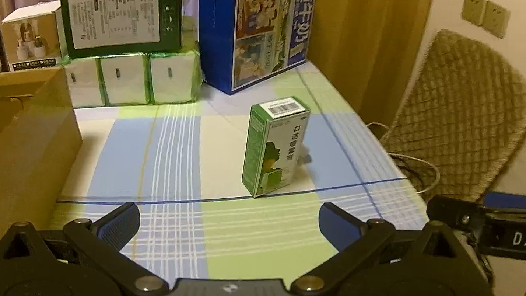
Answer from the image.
(1) Which one would leave less free room on a small plate if set down on it, the blue milk carton box at (254, 19) or the cardboard box at (277, 129)?
Solution: the blue milk carton box
(2) If the arm's fingers were set just wide enough for the blue milk carton box at (254, 19), would they be too narrow for the cardboard box at (277, 129)?
Solution: no
